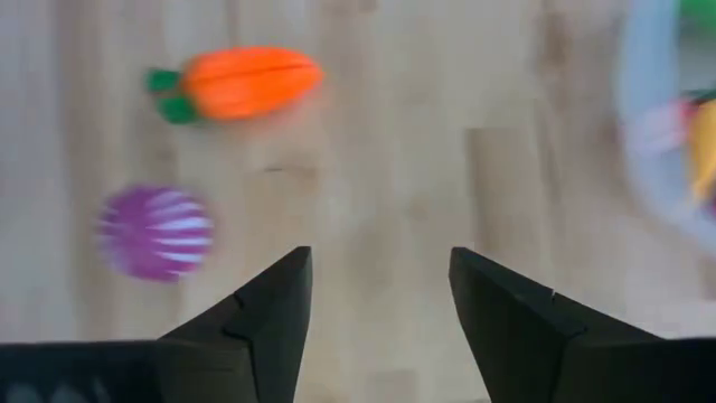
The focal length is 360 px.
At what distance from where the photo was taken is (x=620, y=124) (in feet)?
0.69

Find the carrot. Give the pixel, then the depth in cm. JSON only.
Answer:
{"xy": [247, 82], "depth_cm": 19.5}

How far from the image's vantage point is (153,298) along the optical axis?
0.23 metres

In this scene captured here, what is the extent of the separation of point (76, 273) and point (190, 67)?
15.2 cm

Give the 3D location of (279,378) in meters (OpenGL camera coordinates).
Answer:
(-0.015, -0.035, -0.072)

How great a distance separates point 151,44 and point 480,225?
0.24 metres

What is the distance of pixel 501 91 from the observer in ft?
0.71

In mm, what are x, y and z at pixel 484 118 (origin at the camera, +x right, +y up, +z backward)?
(77, 51, -218)

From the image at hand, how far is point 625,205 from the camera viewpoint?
0.21 metres

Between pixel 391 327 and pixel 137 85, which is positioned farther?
pixel 137 85

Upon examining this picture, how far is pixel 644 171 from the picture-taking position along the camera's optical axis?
206 millimetres

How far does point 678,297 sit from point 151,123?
13.06 inches

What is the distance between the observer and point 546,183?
212mm

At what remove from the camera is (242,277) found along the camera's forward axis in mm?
222

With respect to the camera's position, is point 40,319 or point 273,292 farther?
point 40,319

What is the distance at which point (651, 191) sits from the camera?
206 mm

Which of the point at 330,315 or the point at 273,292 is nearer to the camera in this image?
the point at 273,292

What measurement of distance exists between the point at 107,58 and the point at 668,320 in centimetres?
37.8
